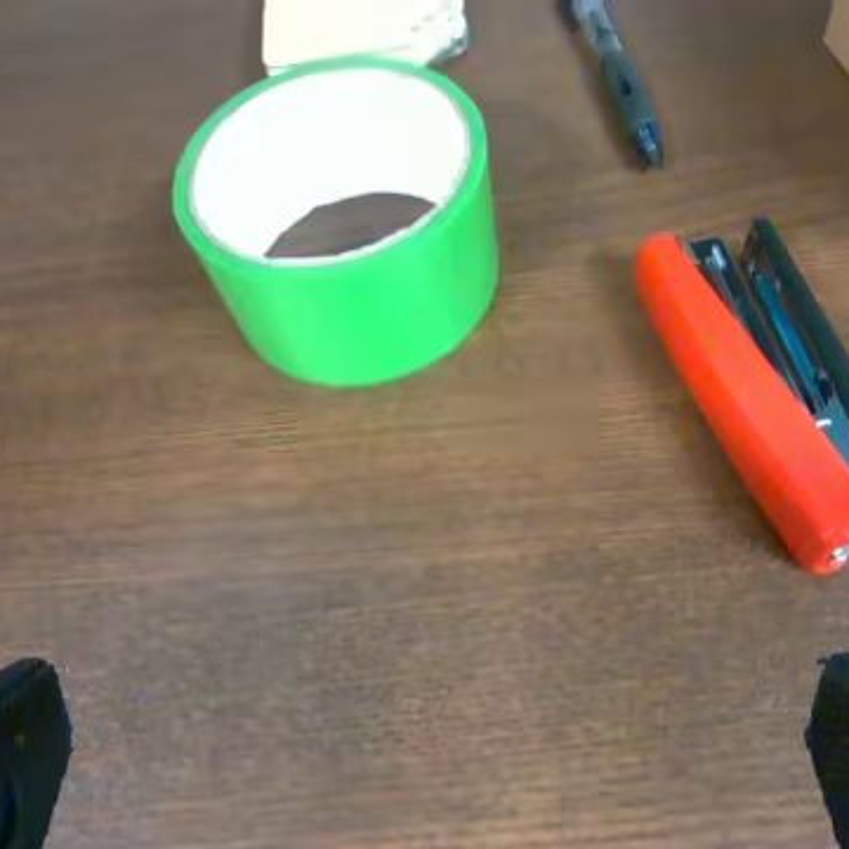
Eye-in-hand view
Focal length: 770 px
the orange stapler seen at (x=755, y=402) distance along gripper axis	4 inches
move to the green tape roll seen at (x=366, y=293) in tool frame	1 inch left; 1 inch up; 5 inches forward
the orange stapler seen at (x=755, y=402) horizontal offset from tool tip	3 inches right
